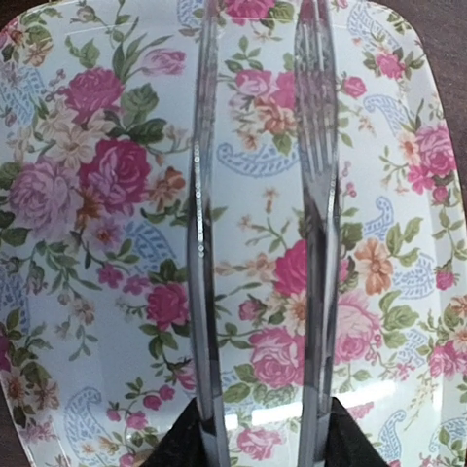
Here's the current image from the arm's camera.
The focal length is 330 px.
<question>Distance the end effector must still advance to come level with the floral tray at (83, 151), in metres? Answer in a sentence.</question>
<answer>For the fingertips to be even with the floral tray at (83, 151), the arm must advance 0.057 metres.</answer>
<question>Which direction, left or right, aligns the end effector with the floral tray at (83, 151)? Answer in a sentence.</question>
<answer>To grasp the floral tray at (83, 151), the jaws have to slide left.</answer>
